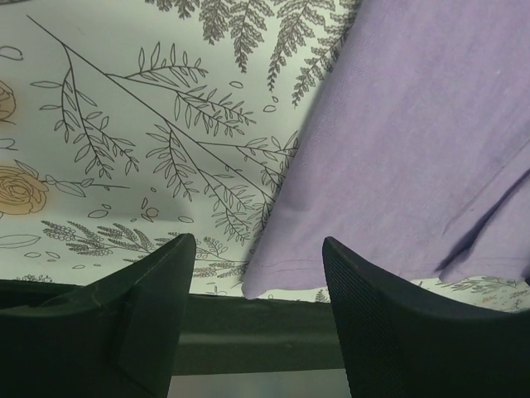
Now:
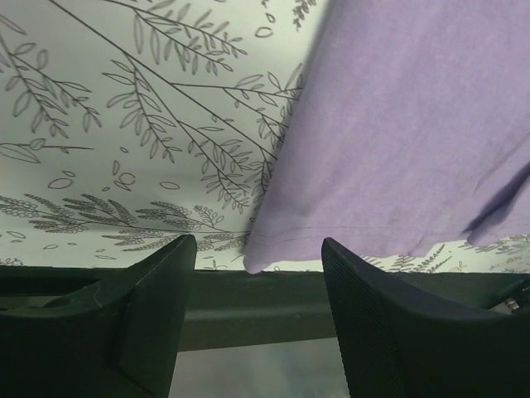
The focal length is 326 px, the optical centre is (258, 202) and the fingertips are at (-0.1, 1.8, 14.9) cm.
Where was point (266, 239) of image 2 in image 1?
[263, 268]
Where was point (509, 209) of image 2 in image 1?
[472, 250]
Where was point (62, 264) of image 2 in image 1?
[85, 283]
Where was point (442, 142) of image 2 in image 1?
[412, 193]
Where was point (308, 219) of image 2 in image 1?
[300, 252]
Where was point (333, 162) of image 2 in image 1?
[321, 206]
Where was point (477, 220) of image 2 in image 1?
[447, 260]
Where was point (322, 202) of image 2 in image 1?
[312, 239]
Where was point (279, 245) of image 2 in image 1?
[274, 274]
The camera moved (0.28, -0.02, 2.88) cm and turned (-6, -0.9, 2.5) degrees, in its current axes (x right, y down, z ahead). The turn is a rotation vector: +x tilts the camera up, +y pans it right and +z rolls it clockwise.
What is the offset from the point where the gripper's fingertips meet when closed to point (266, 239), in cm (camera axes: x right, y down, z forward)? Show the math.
Match in image 1: (263, 268)
Lens distortion: small
Corrected for the turn = (263, 268) rotated by (6, 0.9, -2.5) degrees = (270, 233)
Shift in y = 233 − 239 = -6 px, too small to triangulate
Depth ≈ 16.6 cm
Right of the camera = (x − centre x) × depth ÷ focal length = (266 − 258) × 16.6 ÷ 326 = 0.4 cm
Down from the camera = (y − centre y) × depth ÷ focal length = (239 − 202) × 16.6 ÷ 326 = 1.9 cm
Offset = (right, down, depth) − fingertips = (0.4, 1.9, 16.6) − (-0.1, 1.8, 14.9) = (0.5, 0.1, 1.7) cm
Between the fingers? maybe
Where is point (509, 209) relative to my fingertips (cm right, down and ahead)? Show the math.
Match in image 1: (472, 250)
Lens distortion: small
Corrected for the turn = (472, 250) rotated by (6, 0.9, -2.5) degrees = (479, 206)
Shift in x = 479 − 509 = -30 px
Pixels from centre = 479 − 258 = 221 px
Depth = (focal length × move right − pixels from centre × move ahead) ÷ shift = (326 × 0.28 − 221 × 2.88) ÷ (-30) = (91.28 − 636.48) ÷ (-30) = -545.2 ÷ (-30) = 18.2 cm
Right of the camera ≈ 14.3 cm
Down from the camera ≈ 0.4 cm
Offset = (right, down, depth) − fingertips = (14.3, 0.4, 18.2) − (-0.1, 1.8, 14.9) = (14.4, -1.4, 3.3) cm
Between the fingers? no
